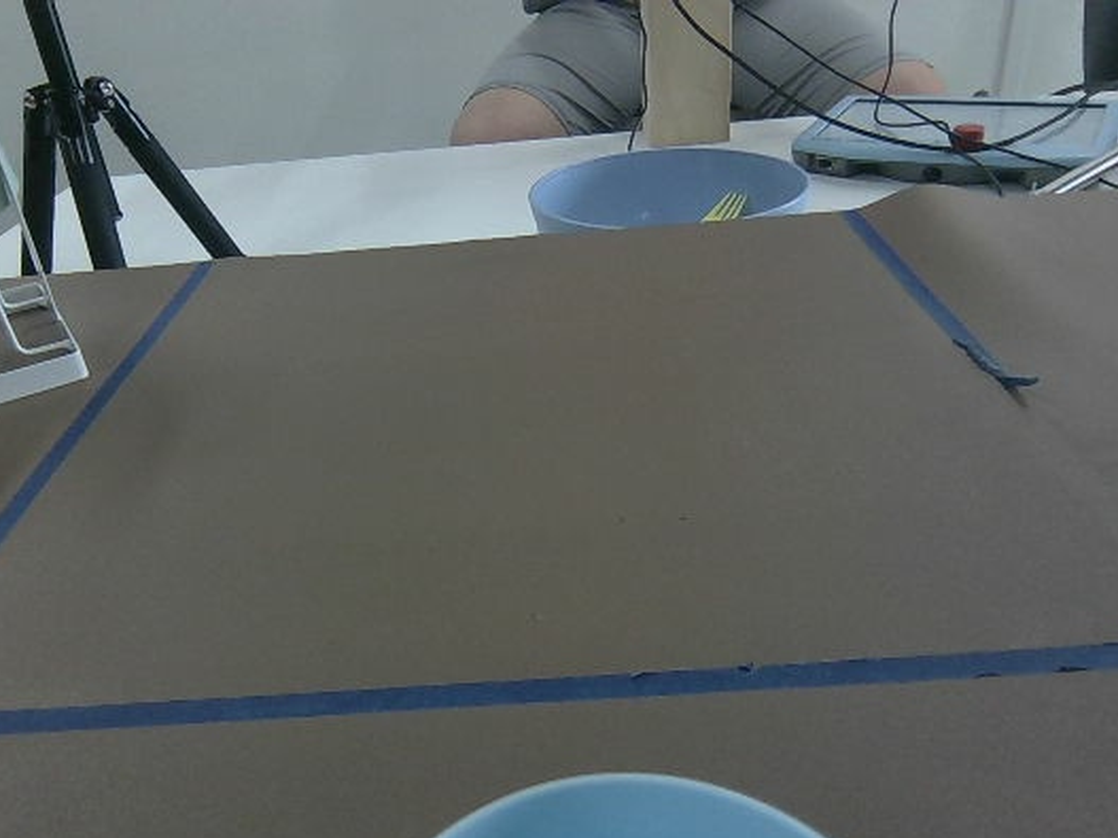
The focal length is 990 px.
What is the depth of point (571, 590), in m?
0.322
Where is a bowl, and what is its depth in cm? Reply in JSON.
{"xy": [656, 185], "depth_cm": 77.0}
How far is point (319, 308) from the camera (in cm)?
54.3
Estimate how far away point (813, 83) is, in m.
1.283
